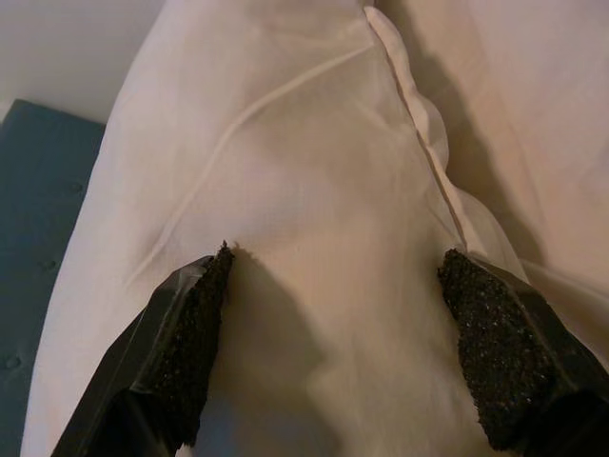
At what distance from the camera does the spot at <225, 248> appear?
11.4 cm
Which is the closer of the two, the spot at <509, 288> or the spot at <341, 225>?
The spot at <509, 288>
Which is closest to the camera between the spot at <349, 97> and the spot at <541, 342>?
The spot at <541, 342>
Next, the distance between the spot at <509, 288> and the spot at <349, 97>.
9.0 cm
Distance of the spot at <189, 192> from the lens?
12.6 cm
